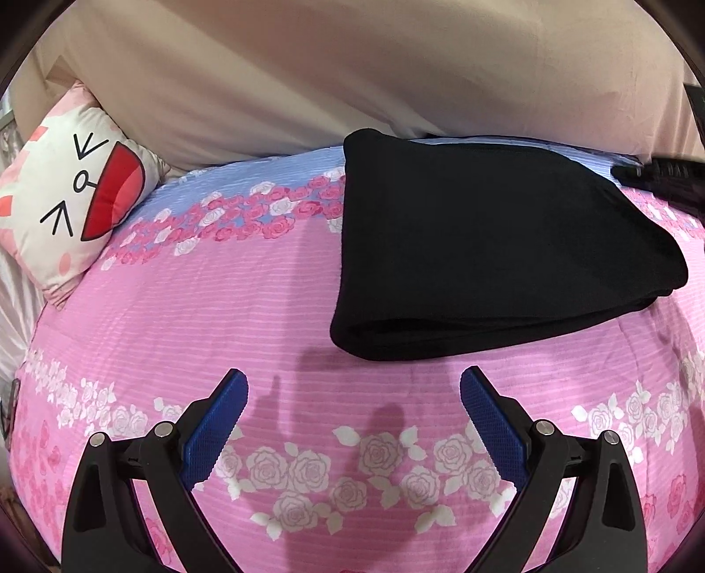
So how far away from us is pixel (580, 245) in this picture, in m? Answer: 0.126 m
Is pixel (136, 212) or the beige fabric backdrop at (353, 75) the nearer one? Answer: the beige fabric backdrop at (353, 75)
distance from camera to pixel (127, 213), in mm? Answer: 370 mm
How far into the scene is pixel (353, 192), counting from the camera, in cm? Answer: 18.0 cm
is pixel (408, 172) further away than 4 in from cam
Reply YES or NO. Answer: YES
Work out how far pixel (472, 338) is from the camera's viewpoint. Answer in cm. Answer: 14.3 cm
